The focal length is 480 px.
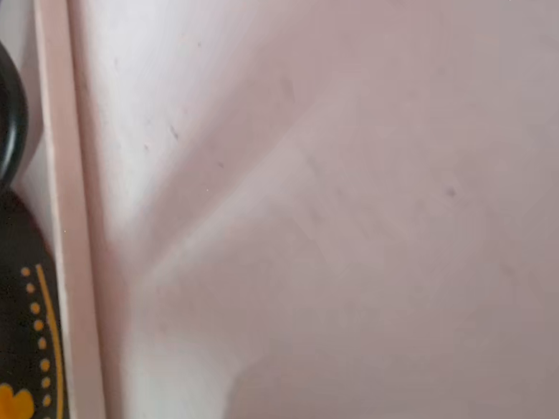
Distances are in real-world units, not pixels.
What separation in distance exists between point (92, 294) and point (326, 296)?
60mm

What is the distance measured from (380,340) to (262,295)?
20 millimetres

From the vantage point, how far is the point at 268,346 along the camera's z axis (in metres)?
0.10

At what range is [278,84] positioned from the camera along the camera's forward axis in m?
0.09

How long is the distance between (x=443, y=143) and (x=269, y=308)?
3.9cm

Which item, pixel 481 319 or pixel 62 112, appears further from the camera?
pixel 62 112

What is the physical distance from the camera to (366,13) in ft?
0.27

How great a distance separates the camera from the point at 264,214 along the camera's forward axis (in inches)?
3.69

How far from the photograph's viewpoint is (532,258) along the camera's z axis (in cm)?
7.7

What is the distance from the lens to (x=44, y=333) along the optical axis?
112 millimetres

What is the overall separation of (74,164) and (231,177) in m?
0.04

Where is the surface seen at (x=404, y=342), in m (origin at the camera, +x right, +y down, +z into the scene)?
(0.017, 0.019, 0.085)

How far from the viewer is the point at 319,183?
0.290 ft

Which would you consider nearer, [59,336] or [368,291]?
[368,291]

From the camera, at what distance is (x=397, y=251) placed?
84 millimetres

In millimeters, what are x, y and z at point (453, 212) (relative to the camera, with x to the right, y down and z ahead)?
(22, 0, 80)

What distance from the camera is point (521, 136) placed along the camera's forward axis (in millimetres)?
76

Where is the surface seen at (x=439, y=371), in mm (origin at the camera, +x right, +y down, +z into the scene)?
(21, 22, 83)

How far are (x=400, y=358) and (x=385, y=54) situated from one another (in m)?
0.04

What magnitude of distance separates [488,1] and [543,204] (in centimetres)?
2.5

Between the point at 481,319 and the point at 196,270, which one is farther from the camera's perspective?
the point at 196,270
